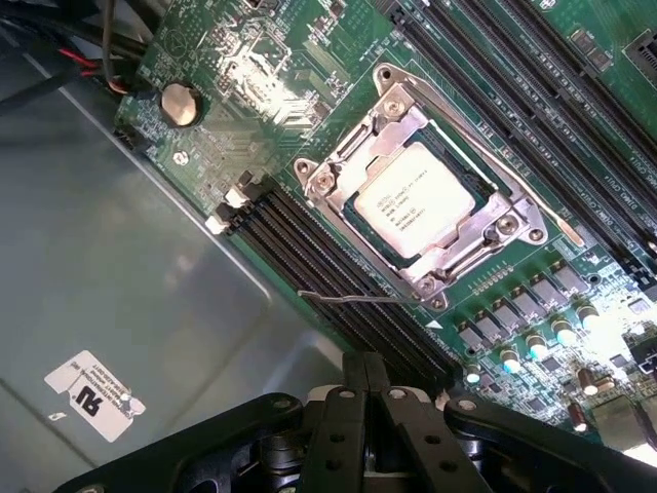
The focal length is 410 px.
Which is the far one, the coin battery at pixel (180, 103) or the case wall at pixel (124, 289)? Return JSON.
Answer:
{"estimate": "coin battery"}
